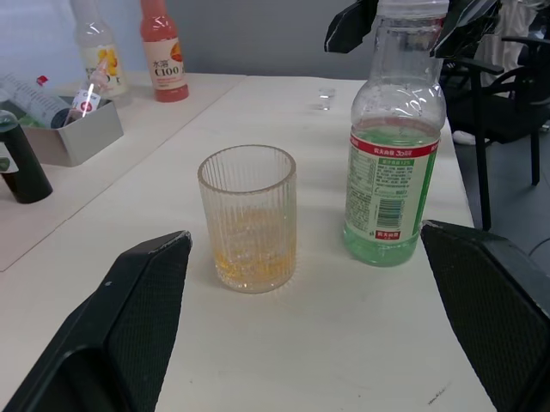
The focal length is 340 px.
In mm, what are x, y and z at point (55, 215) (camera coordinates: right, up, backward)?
(-233, -11, -357)

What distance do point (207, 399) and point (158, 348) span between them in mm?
152

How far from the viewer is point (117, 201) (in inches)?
14.74

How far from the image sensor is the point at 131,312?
63mm

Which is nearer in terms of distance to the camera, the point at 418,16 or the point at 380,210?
the point at 418,16

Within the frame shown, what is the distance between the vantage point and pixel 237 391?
202mm

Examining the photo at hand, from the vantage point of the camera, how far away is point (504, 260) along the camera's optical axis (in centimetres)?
6.9

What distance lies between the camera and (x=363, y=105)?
9.23 inches

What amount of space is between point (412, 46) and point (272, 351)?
0.701ft

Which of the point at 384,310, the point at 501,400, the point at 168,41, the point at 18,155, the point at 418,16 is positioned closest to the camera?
the point at 501,400

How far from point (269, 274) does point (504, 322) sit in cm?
19.6

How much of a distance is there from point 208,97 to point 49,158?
0.978 ft

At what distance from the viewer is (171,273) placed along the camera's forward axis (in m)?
0.084

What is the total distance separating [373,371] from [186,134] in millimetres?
413

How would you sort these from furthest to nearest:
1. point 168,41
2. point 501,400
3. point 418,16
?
point 168,41, point 418,16, point 501,400

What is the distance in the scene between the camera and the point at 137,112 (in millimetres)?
588

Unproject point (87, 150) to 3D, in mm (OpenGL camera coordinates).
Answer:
(-250, 74, -449)

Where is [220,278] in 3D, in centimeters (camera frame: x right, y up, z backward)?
(-4.4, -6.0, -27.6)

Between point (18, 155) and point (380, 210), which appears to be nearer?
point (380, 210)

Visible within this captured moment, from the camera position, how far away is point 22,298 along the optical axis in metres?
0.270

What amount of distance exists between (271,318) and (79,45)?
22.03 inches

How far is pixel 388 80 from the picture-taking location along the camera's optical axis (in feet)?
0.736

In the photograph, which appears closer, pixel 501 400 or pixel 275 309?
pixel 501 400
